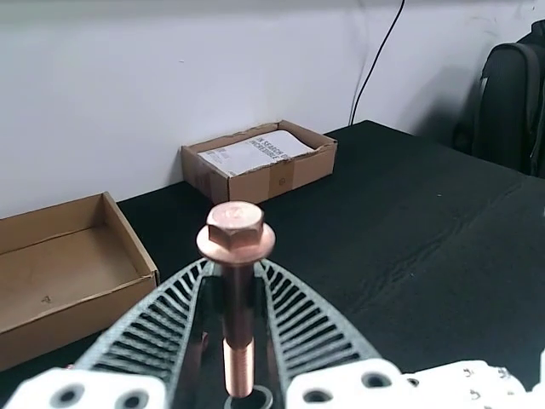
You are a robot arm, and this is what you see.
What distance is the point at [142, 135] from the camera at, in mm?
The camera is 478 mm from the point at [142, 135].
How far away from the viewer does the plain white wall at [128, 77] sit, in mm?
It's roughly 435 mm from the lens.
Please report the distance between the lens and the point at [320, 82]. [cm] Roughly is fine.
Maybe 64 cm.
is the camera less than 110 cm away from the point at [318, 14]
Yes.
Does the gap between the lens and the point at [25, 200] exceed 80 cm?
No.
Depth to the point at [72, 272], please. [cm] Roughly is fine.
Roughly 37 cm from the viewpoint.
